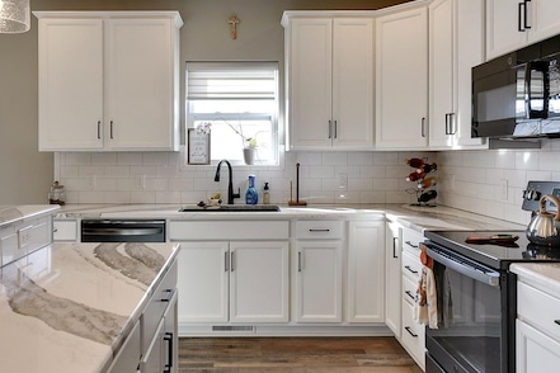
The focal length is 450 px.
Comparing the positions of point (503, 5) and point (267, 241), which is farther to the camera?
point (267, 241)

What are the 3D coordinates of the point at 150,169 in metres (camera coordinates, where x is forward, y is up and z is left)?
(3.68, 0.14, 1.09)

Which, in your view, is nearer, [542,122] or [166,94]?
[542,122]

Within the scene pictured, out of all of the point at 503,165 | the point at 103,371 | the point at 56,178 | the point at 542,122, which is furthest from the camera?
the point at 56,178

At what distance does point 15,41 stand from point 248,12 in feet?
6.36

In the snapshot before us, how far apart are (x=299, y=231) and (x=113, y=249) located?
1.57 metres

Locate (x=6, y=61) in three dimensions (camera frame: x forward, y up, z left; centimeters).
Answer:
(354, 104, 227)

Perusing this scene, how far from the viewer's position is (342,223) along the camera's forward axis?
10.6 feet

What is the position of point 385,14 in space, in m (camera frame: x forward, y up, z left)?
(3.38, 1.28, -0.78)

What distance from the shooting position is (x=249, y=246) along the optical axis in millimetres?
3168

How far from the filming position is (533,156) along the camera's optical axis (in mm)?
2676

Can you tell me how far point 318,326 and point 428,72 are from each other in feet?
6.43

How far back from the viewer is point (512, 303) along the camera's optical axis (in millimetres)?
1774

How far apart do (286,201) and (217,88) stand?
1.12 meters

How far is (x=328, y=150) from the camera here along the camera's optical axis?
11.7ft

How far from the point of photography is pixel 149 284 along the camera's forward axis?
1.37 meters

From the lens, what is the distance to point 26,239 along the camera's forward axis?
67.9 inches

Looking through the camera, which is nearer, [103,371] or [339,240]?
[103,371]

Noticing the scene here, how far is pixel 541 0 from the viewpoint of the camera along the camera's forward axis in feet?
6.90

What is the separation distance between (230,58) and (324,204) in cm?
144

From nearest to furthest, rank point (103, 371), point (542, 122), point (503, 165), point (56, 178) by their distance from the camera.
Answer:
point (103, 371) < point (542, 122) < point (503, 165) < point (56, 178)

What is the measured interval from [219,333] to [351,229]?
1210 millimetres

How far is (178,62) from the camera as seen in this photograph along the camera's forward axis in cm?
357
